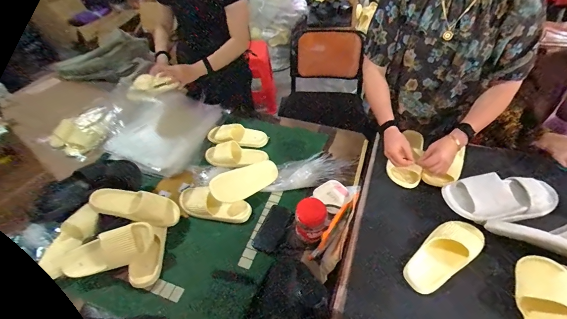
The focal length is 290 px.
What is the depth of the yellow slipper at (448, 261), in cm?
74.1
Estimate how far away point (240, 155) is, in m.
1.10
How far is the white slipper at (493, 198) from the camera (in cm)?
80.9
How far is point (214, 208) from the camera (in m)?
0.94
